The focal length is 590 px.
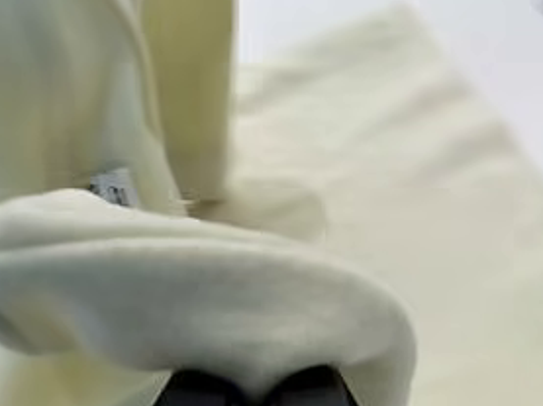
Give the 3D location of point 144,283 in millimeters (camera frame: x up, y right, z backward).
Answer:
(-11, -17, -78)

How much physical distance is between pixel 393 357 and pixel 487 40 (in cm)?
25.9

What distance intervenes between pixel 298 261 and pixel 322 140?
200 millimetres

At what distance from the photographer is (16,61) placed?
13.4 cm

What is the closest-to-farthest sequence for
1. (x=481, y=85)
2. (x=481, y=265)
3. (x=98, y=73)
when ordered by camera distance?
(x=98, y=73)
(x=481, y=265)
(x=481, y=85)

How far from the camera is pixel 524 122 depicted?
0.868 feet

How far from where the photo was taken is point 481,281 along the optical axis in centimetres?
21.0

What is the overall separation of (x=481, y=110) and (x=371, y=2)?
0.353ft

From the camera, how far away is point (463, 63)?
0.300m

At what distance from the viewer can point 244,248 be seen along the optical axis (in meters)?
0.080

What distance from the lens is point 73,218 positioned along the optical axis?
83mm

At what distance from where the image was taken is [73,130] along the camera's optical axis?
0.142m

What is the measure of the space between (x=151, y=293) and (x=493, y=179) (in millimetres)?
197

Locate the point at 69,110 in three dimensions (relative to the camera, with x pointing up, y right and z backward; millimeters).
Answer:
(20, -46, -141)

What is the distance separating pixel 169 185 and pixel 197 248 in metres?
0.076

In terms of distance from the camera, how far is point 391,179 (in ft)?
0.832

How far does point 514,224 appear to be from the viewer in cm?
22.6

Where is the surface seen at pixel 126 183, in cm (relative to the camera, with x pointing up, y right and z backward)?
(0.4, -3.5, -14.5)

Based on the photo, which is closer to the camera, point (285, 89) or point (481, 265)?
point (481, 265)

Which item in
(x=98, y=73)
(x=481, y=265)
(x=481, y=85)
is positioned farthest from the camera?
(x=481, y=85)

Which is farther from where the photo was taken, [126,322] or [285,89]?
[285,89]

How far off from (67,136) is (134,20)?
31 mm
